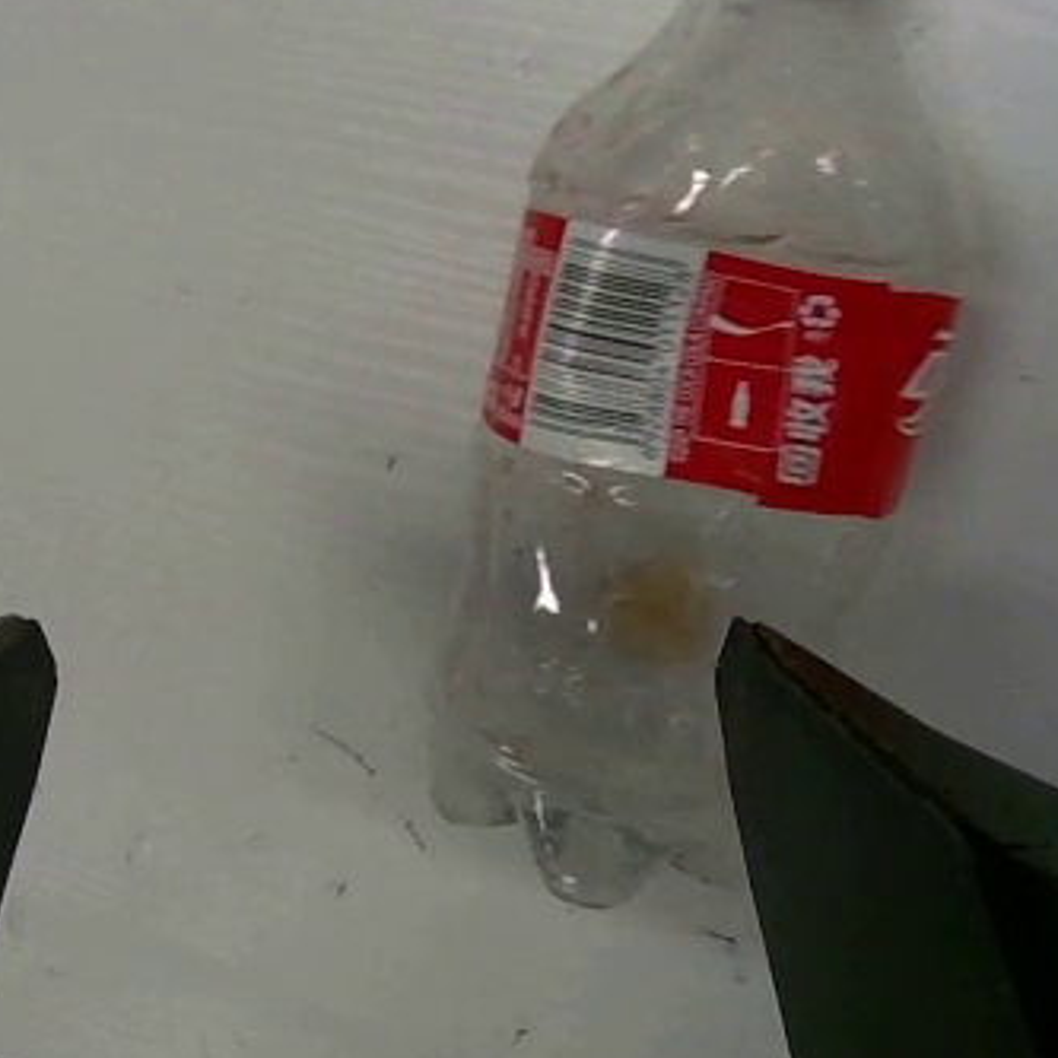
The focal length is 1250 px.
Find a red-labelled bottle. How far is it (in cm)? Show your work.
Pixel: (741, 265)
Edges: (512, 280), (938, 371)
Span in the image = sqrt((938 - 512)^2 + (371 - 280)^2) = 436 px
Physical span: about 5.9 cm
Distance from the camera = focal length * physical span / span in the image = 1250 * 5.9 / 436 = 16.9 cm
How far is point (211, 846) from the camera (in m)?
0.288
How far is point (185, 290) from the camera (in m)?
0.238
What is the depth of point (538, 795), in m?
0.193
